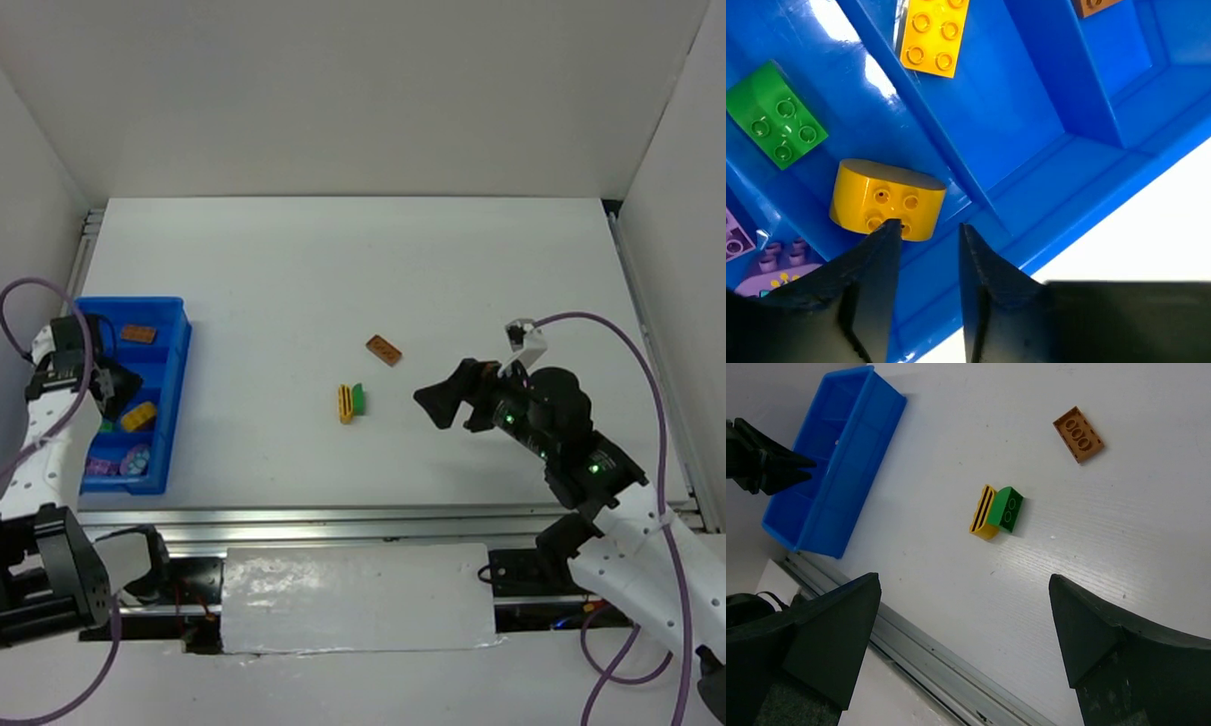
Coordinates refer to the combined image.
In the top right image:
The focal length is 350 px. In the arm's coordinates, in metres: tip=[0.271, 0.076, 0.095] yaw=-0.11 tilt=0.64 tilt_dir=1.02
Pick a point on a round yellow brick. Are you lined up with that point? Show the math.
Round yellow brick: at (888, 200)
Where the gripper would land if it went straight down: (907, 199)
Offset right in the image ~ -0.010 m
Offset up in the image ~ 0.000 m
Image right, in the arm's axes = (cos(yaw), sin(yaw)) = (cos(-0.11), sin(-0.11)) = (0.994, -0.110)
Image up, in the arm's axes = (-sin(yaw), cos(yaw)) = (0.110, 0.994)
Move = offset right * image right + offset up * image up = -0.010 * (0.994, -0.110) + 0.000 * (0.110, 0.994) = (-0.010, 0.001) m
Target = tip + move = (0.271, 0.076) + (-0.010, 0.001) = (0.261, 0.077) m
Distance to move = sqrt((-0.010)**2 + 0.001**2) = 0.010 m
Lined up (within 0.02 m)? 0.010 < 0.02, so yes
